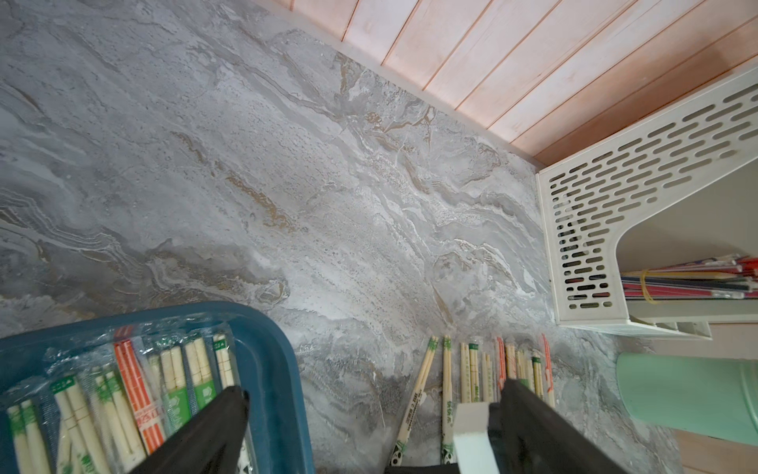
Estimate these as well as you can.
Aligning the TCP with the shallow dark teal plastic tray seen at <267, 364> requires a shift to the left.
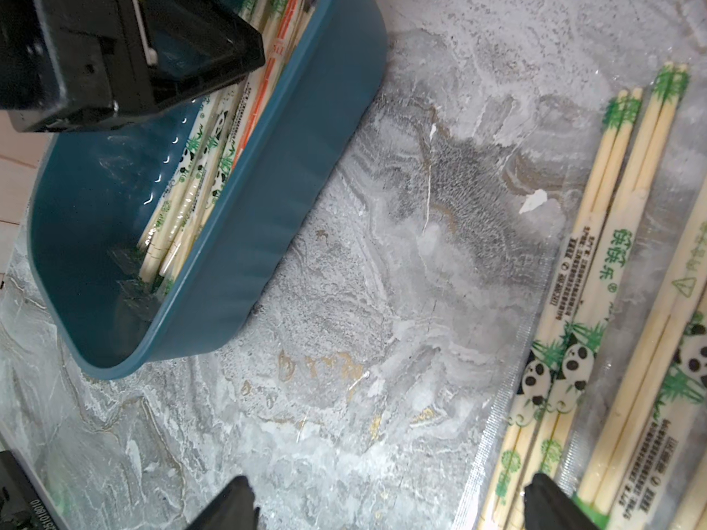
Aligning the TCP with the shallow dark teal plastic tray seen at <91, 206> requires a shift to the left.
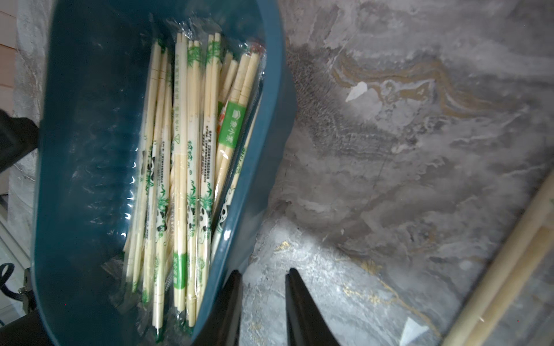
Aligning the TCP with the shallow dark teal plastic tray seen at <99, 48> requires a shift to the left.
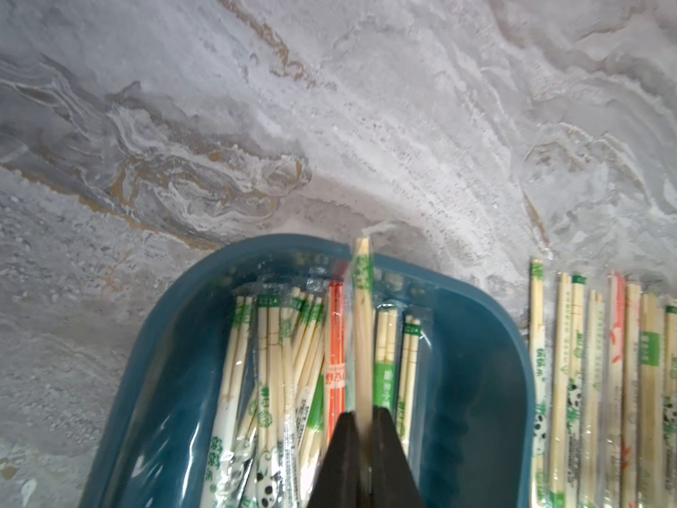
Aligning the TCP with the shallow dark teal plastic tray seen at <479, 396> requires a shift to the right.
